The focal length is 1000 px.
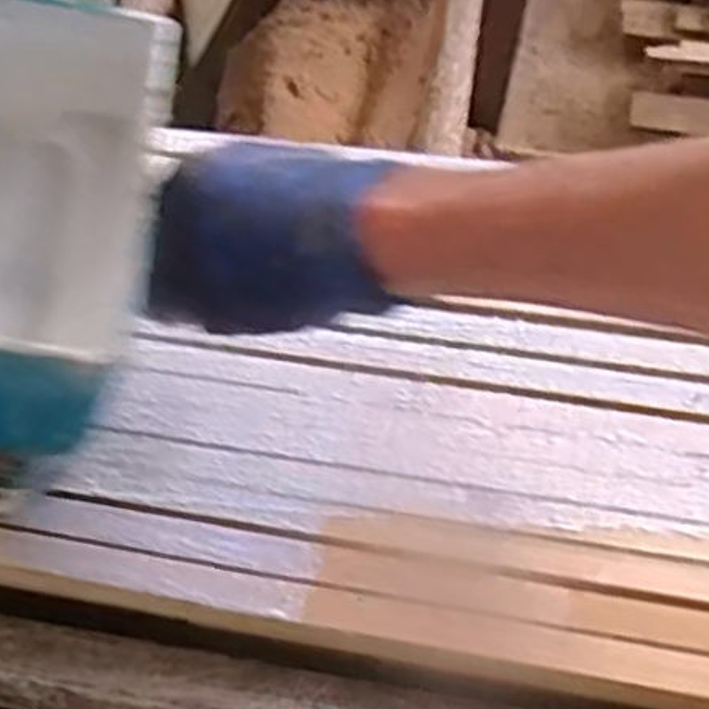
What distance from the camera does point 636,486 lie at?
502 mm

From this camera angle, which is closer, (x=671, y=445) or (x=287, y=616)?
(x=287, y=616)

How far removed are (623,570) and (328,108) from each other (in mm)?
725

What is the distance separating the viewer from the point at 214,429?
0.509 meters

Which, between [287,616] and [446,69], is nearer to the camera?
[287,616]

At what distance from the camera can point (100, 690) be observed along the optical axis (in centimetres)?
46.4

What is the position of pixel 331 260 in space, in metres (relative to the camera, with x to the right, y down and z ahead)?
(-0.009, -0.036, 0.397)

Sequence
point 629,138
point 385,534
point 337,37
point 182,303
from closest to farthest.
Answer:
point 182,303 → point 385,534 → point 337,37 → point 629,138

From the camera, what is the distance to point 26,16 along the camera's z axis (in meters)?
0.457

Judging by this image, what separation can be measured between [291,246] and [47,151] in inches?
6.30

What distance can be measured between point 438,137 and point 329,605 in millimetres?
381

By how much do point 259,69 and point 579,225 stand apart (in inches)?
32.34

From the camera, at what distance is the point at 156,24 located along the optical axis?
0.460 m

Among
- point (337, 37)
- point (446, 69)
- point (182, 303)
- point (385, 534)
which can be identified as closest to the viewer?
point (182, 303)

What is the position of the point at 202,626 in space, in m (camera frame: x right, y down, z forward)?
(-0.074, 0.133, 0.478)

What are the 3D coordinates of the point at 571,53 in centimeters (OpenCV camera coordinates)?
(43.5, -60.3, 211.7)

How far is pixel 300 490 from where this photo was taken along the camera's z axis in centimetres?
49.2

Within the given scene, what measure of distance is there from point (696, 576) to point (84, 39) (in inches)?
14.94

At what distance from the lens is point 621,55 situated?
2.117m

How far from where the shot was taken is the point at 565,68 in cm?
211.2

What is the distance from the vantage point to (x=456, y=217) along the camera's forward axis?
36.8 centimetres

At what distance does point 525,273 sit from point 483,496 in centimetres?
16.0
